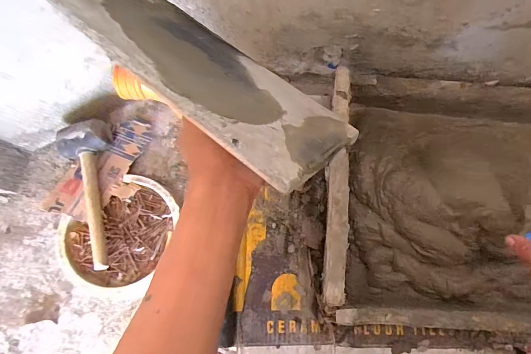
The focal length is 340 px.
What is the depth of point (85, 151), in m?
0.538
